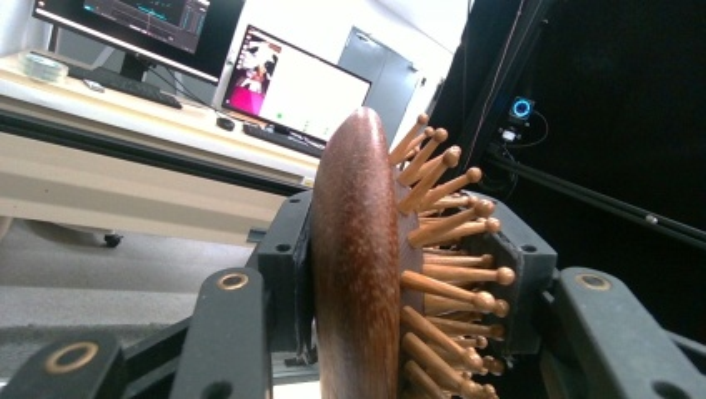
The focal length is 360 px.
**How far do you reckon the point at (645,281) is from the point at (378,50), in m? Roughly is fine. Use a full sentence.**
The point at (645,281) and the point at (378,50) are 4.30 meters apart.

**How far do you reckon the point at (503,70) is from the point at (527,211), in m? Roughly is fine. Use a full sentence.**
The point at (503,70) and the point at (527,211) are 0.51 meters apart.

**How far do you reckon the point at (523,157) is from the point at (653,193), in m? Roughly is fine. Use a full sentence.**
The point at (523,157) and the point at (653,193) are 0.44 meters apart.

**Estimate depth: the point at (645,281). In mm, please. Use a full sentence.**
The z-distance from the camera to the point at (645,281) is 959 millimeters.

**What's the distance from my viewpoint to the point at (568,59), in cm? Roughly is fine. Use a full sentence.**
The z-distance from the camera to the point at (568,59) is 124 centimeters.

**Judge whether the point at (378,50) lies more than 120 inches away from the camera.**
yes

